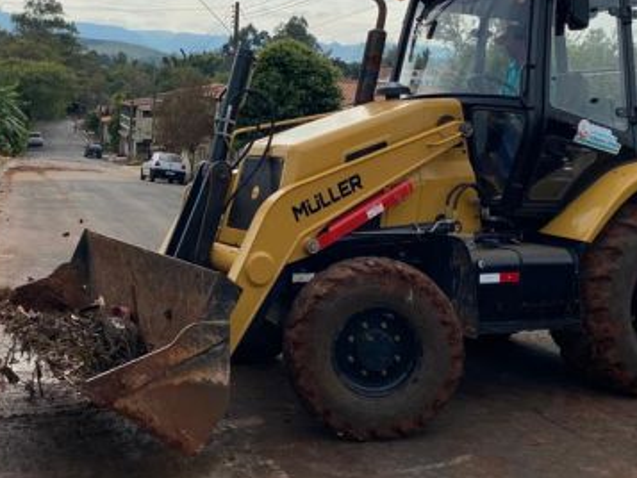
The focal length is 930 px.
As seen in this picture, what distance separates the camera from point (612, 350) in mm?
6368

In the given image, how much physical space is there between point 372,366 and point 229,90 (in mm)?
1963

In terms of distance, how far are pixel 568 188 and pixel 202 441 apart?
329 centimetres

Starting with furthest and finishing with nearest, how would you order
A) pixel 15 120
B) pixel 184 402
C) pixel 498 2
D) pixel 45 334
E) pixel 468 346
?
pixel 15 120
pixel 468 346
pixel 498 2
pixel 45 334
pixel 184 402

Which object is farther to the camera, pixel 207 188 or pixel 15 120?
pixel 15 120

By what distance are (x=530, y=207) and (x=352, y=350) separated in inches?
71.6

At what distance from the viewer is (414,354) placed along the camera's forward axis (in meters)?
5.56

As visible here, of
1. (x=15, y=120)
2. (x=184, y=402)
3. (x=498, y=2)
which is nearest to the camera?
(x=184, y=402)

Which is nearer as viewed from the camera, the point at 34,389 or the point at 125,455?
the point at 125,455

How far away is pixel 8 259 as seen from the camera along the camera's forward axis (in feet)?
41.1

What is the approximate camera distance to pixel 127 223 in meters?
17.8

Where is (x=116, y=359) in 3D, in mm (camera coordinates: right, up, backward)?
(-1153, -689, -5254)

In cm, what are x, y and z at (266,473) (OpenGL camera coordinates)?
(-28, -125, -497)

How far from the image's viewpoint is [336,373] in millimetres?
5394

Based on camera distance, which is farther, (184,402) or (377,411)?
(377,411)

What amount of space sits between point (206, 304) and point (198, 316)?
0.10 metres

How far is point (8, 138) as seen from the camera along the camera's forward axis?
6047 cm

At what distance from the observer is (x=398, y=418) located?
5497mm

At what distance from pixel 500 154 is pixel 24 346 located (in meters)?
3.33

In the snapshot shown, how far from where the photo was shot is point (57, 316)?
5.72 meters

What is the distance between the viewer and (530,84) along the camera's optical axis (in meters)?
6.22

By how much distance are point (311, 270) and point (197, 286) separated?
920mm

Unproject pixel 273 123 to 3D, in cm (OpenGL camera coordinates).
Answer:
(-29, 74, -595)
